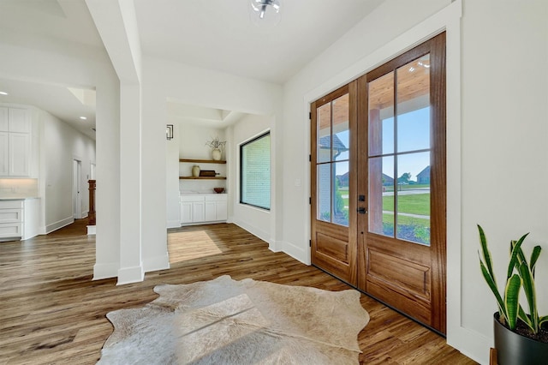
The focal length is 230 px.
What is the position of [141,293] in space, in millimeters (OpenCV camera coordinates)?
(-1404, 1177, 2436)

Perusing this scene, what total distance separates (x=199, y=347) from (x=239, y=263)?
171cm

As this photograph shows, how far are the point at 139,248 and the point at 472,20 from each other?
3759 millimetres

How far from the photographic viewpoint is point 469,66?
157 centimetres

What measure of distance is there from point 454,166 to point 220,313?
2.22 meters

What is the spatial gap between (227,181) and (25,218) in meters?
4.32

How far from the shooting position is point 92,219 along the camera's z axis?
5.32m

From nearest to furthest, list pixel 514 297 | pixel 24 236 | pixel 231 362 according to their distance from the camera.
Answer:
pixel 514 297, pixel 231 362, pixel 24 236

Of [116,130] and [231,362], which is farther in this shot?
[116,130]

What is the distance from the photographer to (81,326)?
1879 mm

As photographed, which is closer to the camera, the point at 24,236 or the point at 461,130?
the point at 461,130

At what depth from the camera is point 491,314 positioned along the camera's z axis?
1.47 m

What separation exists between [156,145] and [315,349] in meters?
2.90

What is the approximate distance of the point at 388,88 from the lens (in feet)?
7.22

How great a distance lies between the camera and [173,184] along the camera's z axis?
19.7 ft

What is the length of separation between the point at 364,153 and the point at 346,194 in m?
0.53

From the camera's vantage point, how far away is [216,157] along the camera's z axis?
6.70 metres

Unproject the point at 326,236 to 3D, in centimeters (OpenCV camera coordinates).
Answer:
(69, 70, 301)

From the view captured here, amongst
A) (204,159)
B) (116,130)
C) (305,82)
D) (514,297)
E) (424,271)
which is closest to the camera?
(514,297)

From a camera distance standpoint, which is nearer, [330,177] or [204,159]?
[330,177]

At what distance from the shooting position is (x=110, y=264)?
2852 mm

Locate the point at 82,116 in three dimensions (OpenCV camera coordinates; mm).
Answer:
(-4727, -1639, 5668)

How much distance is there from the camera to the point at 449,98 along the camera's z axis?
1.67 m
